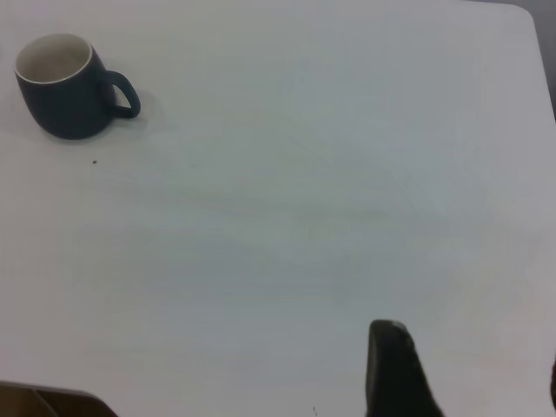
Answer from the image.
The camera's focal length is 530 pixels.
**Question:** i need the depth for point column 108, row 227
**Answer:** About 54.3 cm

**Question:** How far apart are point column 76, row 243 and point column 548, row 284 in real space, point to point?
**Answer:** About 46.0 cm

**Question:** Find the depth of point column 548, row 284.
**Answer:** About 50.4 cm

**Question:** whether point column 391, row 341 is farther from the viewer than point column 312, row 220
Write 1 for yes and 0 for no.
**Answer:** 0

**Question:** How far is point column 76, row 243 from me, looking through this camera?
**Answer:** About 53.3 cm

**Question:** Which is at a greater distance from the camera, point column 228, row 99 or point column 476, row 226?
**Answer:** Point column 228, row 99

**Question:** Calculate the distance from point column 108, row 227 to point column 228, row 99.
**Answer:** About 21.4 cm

